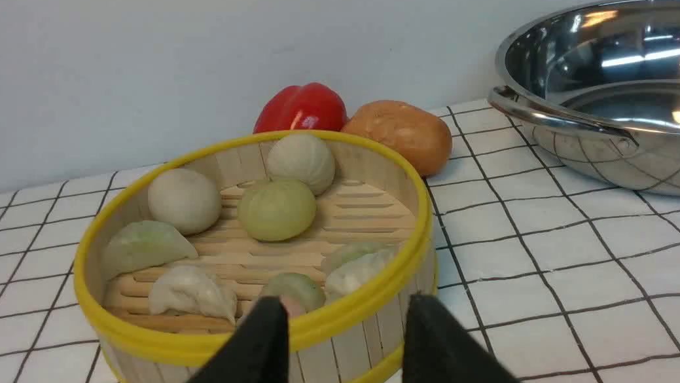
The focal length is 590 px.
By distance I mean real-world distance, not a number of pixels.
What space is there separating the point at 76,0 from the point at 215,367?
503 mm

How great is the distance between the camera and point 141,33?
0.53m

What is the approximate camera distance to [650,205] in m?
0.42

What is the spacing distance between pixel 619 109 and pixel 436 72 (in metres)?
0.17

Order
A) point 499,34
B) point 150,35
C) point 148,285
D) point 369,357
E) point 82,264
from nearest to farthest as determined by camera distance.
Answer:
point 369,357 → point 82,264 → point 148,285 → point 150,35 → point 499,34

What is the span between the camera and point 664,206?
1.358 ft

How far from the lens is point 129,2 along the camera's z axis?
0.51 metres

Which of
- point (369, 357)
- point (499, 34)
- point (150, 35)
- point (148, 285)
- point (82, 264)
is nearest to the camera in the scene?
point (369, 357)

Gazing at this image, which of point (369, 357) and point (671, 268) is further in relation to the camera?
point (671, 268)

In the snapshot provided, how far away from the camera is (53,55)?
0.53 meters

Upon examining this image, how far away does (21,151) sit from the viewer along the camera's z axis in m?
0.57

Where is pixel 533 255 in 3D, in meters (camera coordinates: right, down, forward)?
(0.127, 0.042, 0.393)

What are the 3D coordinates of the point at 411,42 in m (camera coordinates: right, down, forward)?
(0.068, -0.143, 0.568)

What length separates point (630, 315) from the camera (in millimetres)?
338

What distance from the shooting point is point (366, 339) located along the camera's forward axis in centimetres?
30.8

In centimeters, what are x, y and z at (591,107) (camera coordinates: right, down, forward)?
(22.7, -7.6, 53.8)

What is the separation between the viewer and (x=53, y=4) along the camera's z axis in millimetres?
504

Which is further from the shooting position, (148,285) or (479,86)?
(479,86)

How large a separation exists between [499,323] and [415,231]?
7.5cm

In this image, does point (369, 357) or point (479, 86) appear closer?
point (369, 357)

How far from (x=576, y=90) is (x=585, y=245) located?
215 mm

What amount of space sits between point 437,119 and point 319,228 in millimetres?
137

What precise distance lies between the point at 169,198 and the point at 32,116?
0.23 m
